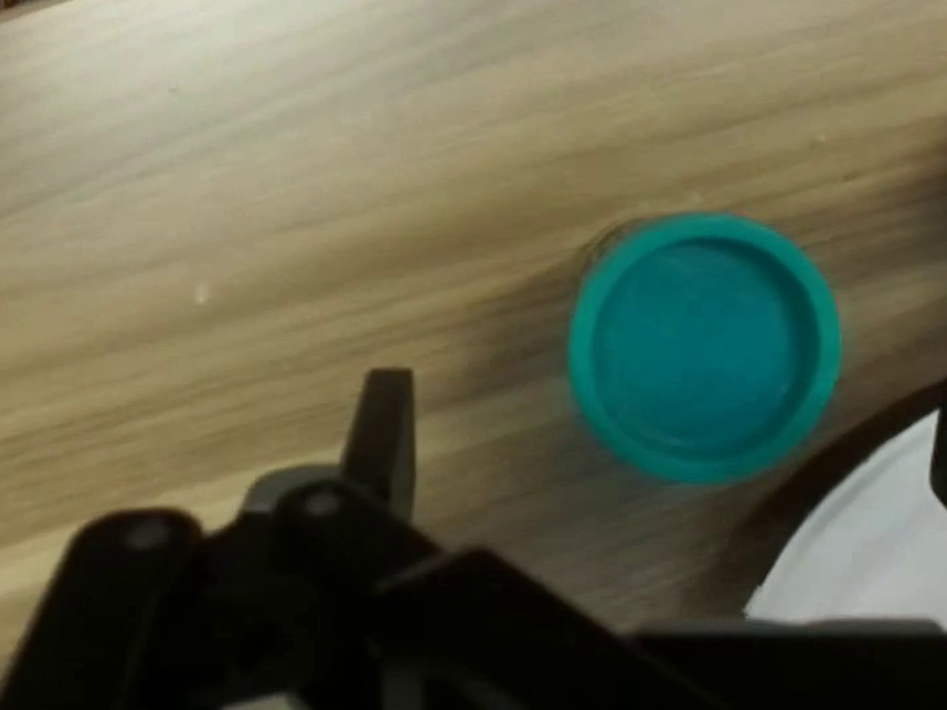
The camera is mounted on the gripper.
Query: Before I do anything, I need to know how wide the teal-lidded tub at pixel 702,352 is. Answer in inches. Write numbers in words.
Result: Two inches.
Query: What's the camera's distance to the wood-grained table at pixel 238,184? Answer in inches. Write numbers in words.
Result: Nine inches.
Query: Compute the depth of the teal-lidded tub at pixel 702,352 in camera coordinates. Answer in inches. Write numbers in words.
Result: Seven inches.
